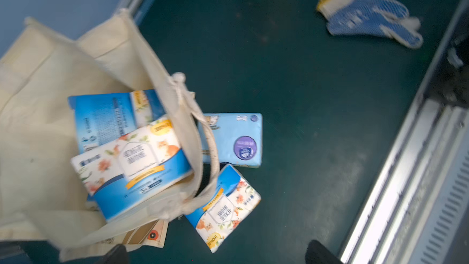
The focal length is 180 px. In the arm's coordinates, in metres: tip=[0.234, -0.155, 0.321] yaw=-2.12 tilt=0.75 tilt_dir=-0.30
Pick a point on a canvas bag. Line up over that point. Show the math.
Canvas bag: at (24, 193)
Where the gripper would land: (246, 203)
Error right in the picture: about -0.274 m
Error up in the picture: about 0.020 m
Picture right, in the arm's axes = (cos(yaw), sin(yaw)) = (cos(-2.12), sin(-2.12)) = (-0.522, -0.853)
Picture up, in the arm's axes = (-sin(yaw), cos(yaw)) = (0.853, -0.522)
Move = error right * picture right + error up * picture up = -0.274 * (-0.522, -0.853) + 0.020 * (0.853, -0.522) = (0.160, 0.223) m
Goal = tip + move = (0.234, -0.155) + (0.160, 0.223) = (0.394, 0.068) m
Distance to move = sqrt(0.160^2 + 0.223^2) = 0.274 m
Lined up already (within 0.02 m)? 0.274 >= 0.02, so no
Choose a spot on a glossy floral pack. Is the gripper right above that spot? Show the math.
Glossy floral pack: at (131, 167)
Where the gripper would land: (246, 203)
Error right in the picture: about -0.136 m
Error up in the picture: about 0.049 m
Picture right, in the arm's axes = (cos(yaw), sin(yaw)) = (cos(-2.12), sin(-2.12)) = (-0.522, -0.853)
Picture up, in the arm's axes = (-sin(yaw), cos(yaw)) = (0.853, -0.522)
Move = error right * picture right + error up * picture up = -0.136 * (-0.522, -0.853) + 0.049 * (0.853, -0.522) = (0.113, 0.090) m
Goal = tip + move = (0.234, -0.155) + (0.113, 0.090) = (0.347, -0.065) m
Distance to move = sqrt(0.113^2 + 0.090^2) = 0.144 m
Lined up (within 0.02 m)? 0.144 >= 0.02, so no
